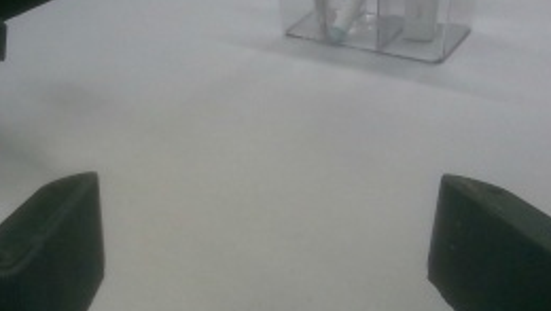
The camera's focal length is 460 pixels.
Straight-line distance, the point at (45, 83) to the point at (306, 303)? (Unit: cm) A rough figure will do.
roughly 30 centimetres
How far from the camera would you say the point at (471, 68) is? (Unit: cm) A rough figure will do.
roughly 31 centimetres
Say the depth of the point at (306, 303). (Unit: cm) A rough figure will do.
roughly 19 centimetres
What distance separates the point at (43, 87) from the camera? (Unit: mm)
roughly 358 millimetres
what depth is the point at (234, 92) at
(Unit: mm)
roughly 318 millimetres
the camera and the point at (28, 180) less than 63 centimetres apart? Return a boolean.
true
